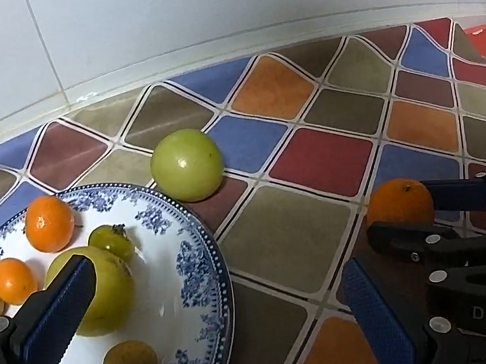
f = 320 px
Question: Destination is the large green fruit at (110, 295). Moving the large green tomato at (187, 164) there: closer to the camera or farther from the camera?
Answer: Closer

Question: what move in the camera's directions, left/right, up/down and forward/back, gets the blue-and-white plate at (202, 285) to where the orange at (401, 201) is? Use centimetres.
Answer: Right 10.6 cm / up 4.4 cm / back 1.2 cm

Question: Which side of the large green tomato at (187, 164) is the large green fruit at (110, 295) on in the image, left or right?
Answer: Left

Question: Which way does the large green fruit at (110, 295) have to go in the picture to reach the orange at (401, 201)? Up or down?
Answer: Up

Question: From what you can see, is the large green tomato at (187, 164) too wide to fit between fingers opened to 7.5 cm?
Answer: No

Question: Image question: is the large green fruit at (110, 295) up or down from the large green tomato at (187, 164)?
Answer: Down

